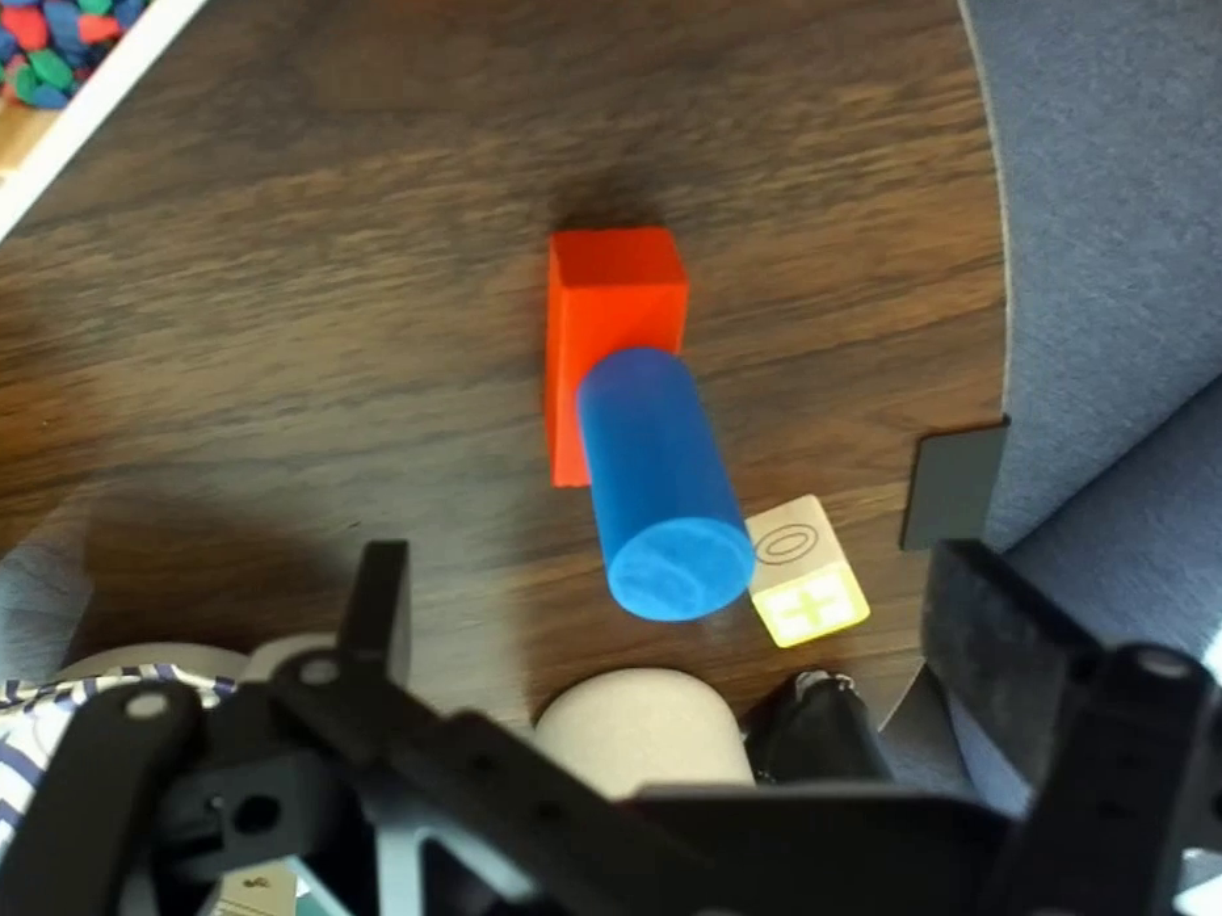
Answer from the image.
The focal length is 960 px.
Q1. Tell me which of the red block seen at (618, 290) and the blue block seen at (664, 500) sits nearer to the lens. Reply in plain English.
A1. In the comparison between the red block seen at (618, 290) and the blue block seen at (664, 500), the closer to the camera is the blue block.

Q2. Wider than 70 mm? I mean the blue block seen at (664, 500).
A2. no

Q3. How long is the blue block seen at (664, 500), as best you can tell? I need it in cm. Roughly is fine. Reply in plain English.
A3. The real-world length of the blue block seen at (664, 500) comes to approximately 6 cm.

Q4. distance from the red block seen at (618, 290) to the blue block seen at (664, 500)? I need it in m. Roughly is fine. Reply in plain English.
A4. Between the red block seen at (618, 290) and the blue block seen at (664, 500), the distance is 0.05 m.

